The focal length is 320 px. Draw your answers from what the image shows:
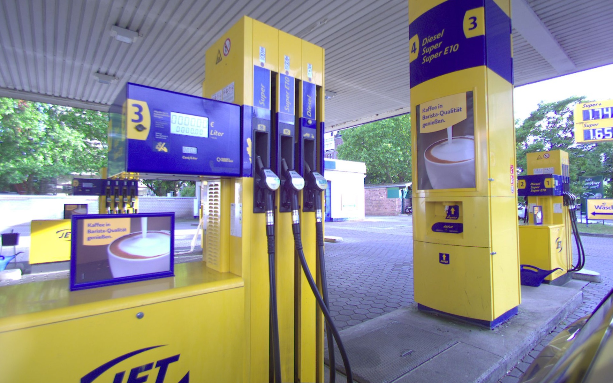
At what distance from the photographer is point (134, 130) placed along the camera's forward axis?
1323mm

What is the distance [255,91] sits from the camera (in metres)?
2.03

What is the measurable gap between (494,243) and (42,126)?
1400 inches

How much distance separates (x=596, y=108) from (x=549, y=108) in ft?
21.1

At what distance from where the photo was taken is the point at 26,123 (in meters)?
28.3

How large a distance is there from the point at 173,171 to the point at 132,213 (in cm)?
753

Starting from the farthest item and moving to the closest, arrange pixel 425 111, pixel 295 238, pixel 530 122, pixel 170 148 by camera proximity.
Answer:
pixel 530 122
pixel 295 238
pixel 425 111
pixel 170 148

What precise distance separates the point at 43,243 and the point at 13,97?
6328mm

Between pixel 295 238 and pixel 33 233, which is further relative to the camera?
pixel 295 238

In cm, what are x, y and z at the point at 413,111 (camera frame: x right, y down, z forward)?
(136, -90, 389)

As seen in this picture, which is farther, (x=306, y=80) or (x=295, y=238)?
(x=295, y=238)

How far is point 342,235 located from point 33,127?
99.1ft

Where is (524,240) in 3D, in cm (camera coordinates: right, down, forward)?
(368, 84, 527)

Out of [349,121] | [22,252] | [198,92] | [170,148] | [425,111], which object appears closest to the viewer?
[170,148]

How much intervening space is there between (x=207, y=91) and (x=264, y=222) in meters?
19.3

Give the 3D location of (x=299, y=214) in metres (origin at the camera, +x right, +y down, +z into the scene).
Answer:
(-0.10, 0.87, 10.58)

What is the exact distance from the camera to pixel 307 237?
426 inches

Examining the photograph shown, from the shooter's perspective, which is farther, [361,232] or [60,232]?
[361,232]

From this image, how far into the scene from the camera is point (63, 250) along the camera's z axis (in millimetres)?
6603

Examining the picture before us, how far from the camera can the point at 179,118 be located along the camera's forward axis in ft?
4.12

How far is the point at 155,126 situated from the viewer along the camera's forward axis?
1349mm

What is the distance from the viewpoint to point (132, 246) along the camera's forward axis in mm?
7777

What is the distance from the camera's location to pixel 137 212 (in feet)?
24.8
